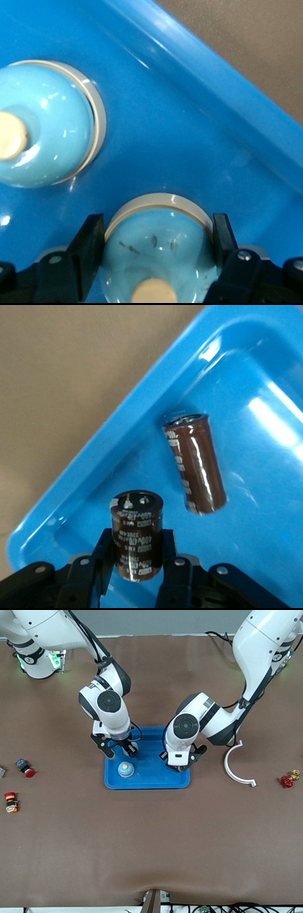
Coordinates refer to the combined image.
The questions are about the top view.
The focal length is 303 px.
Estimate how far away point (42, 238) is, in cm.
17.2
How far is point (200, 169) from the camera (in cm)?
16.3
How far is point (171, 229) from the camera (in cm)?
13.6
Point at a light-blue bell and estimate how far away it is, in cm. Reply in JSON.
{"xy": [156, 249], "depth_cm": 13.0}
